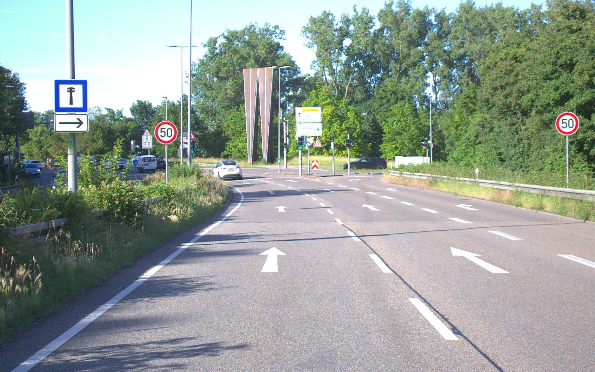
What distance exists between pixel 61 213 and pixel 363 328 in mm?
6601

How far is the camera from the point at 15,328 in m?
9.75

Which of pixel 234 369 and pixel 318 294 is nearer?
pixel 234 369

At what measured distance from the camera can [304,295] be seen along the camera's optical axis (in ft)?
42.3

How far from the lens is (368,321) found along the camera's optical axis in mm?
10746

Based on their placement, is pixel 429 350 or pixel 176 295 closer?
pixel 429 350

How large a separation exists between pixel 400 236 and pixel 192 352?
1498 centimetres

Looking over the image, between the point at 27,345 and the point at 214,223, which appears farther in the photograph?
the point at 214,223

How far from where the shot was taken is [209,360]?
27.9 ft

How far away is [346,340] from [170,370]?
2.03m

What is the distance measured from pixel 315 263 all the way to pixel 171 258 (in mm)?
2470

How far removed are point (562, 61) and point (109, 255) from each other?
119 ft

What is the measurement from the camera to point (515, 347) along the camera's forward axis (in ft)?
30.1

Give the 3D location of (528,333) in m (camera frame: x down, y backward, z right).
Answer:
(1.41, -10.01, 2.20)

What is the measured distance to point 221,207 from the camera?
36.4m

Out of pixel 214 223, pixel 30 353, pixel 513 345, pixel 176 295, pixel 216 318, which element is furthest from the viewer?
pixel 214 223

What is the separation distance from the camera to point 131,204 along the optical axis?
20662 mm

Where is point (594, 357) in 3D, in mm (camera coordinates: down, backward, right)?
(1439, -8779, 2470)

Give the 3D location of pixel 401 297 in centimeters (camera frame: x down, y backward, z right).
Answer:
(137, -1269, 127)

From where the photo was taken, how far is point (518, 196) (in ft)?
131

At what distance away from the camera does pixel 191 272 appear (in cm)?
1542

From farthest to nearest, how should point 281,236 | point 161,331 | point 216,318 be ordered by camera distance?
point 281,236
point 216,318
point 161,331

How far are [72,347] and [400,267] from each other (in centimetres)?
816
